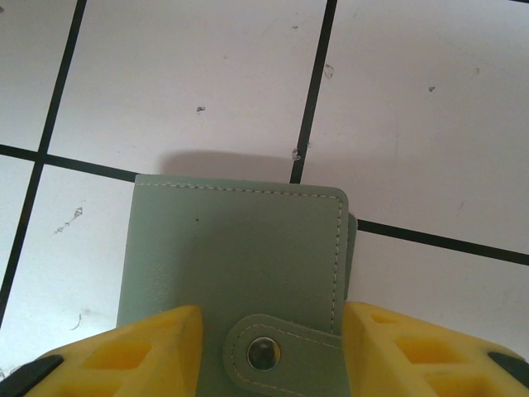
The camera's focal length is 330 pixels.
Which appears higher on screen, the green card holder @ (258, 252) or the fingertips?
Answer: the green card holder @ (258, 252)
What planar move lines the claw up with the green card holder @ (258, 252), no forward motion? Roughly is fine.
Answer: 4 millimeters left, 14 millimeters up
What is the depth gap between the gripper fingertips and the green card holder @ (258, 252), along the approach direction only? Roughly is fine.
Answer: approximately 15 millimeters
